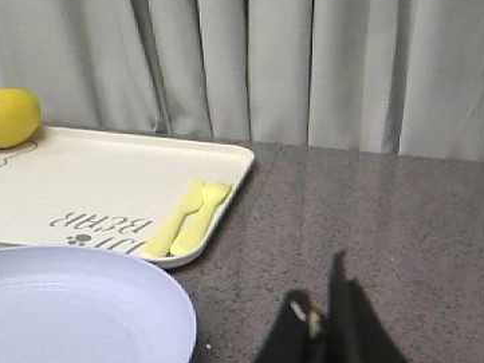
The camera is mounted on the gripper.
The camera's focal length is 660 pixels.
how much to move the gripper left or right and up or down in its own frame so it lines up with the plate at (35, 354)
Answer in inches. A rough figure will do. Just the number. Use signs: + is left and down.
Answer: [7, 8]
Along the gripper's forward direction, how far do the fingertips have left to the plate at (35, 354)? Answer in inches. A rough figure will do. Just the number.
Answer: 10
